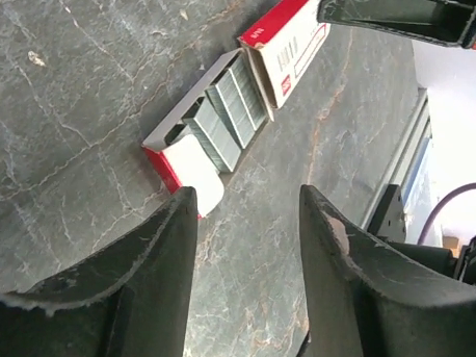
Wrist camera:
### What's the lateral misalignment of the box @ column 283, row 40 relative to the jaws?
0.018 m to the right.

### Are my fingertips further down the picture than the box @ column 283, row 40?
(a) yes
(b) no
(a) yes

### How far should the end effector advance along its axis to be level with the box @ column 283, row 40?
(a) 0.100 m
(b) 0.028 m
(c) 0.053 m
(a) 0.100 m

